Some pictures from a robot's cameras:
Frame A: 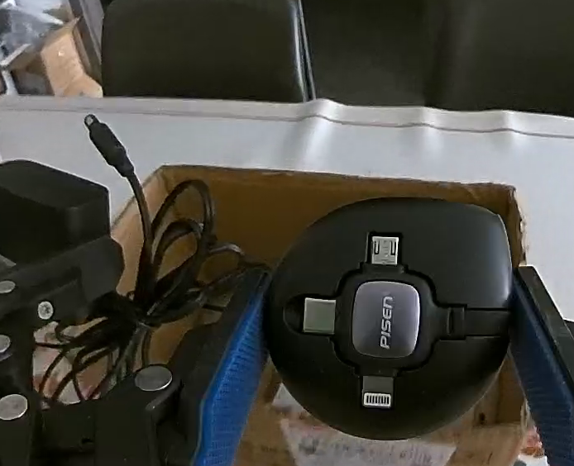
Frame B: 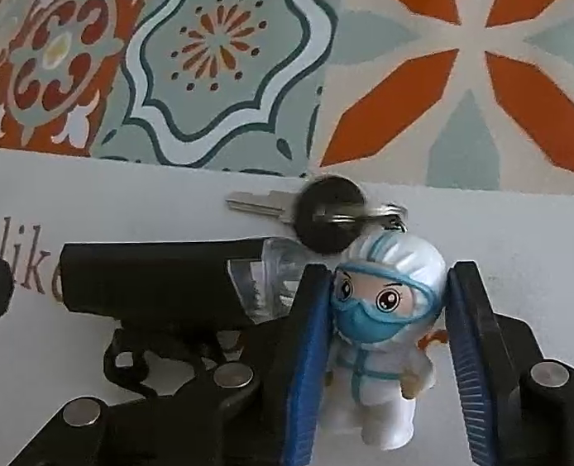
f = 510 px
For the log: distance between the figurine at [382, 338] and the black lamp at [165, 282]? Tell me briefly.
The distance is about 5.8 cm.
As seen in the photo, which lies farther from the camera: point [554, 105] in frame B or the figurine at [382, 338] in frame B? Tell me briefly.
My answer is point [554, 105] in frame B.
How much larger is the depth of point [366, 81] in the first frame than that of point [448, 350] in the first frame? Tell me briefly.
My estimate is 180.3 cm.
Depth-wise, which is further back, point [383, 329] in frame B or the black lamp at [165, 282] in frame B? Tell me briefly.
The black lamp at [165, 282] in frame B.
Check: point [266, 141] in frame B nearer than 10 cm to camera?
no
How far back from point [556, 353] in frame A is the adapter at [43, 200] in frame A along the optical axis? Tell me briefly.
Approximately 7.2 cm.
